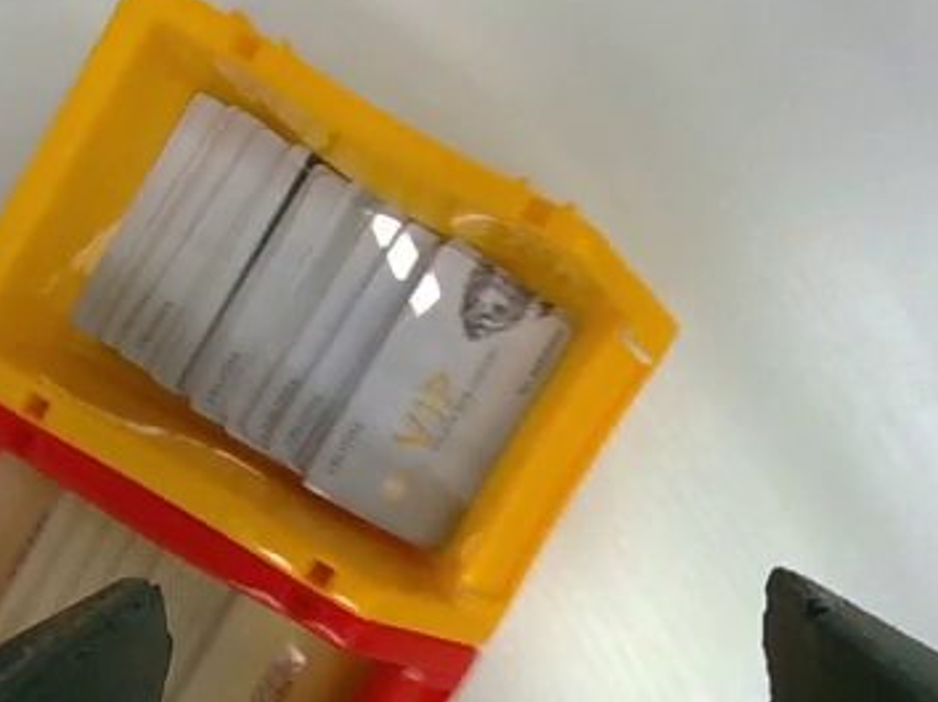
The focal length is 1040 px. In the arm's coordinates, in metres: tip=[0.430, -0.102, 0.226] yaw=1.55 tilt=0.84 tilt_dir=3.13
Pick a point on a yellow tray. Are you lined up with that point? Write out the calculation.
Yellow tray: pixel (6, 337)
Spot straight below the gripper: (474, 514)
Offset right in the image ≈ -0.132 m
Offset up in the image ≈ 0.053 m
Image right, in the arm's axes = (cos(yaw), sin(yaw)) = (cos(1.55), sin(1.55)) = (0.021, 1.000)
Image up, in the arm's axes = (-sin(yaw), cos(yaw)) = (-1.000, 0.021)
Move = offset right * image right + offset up * image up = -0.132 * (0.021, 1.000) + 0.053 * (-1.000, 0.021) = (-0.056, -0.131) m
New position = tip + move = (0.430, -0.102) + (-0.056, -0.131) = (0.374, -0.233) m
Distance to move = sqrt((-0.056)^2 + (-0.131)^2) = 0.142 m
Lined up (within 0.02 m)? 0.142 >= 0.02, so no
